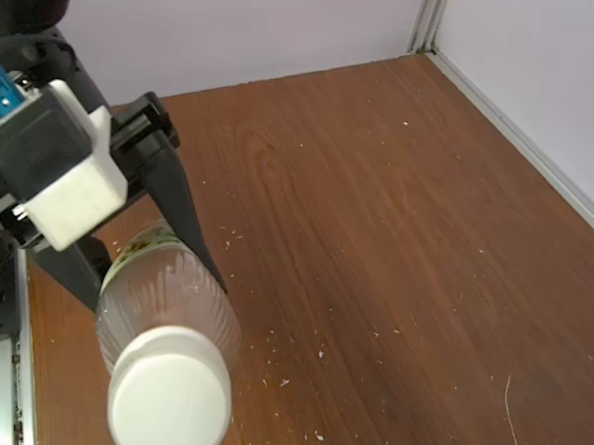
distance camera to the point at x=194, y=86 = 0.803 meters
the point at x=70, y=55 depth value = 0.249 meters
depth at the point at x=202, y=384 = 0.154 meters
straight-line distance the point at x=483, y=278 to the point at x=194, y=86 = 0.507 meters
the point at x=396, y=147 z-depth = 0.774 meters
